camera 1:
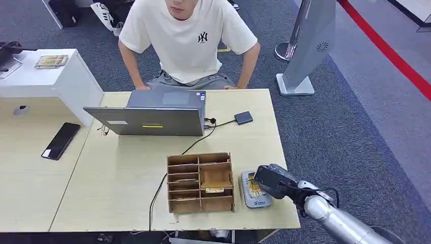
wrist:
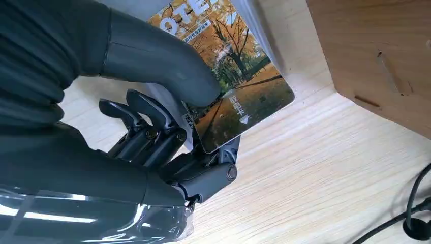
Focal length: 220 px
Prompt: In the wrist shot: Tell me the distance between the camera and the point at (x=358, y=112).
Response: about 7.9 inches

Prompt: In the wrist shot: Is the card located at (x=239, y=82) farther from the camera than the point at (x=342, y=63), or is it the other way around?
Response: the point at (x=342, y=63)

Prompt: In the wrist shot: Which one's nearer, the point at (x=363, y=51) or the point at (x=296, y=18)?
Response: the point at (x=363, y=51)

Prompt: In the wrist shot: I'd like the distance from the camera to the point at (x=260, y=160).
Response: about 8.3 inches

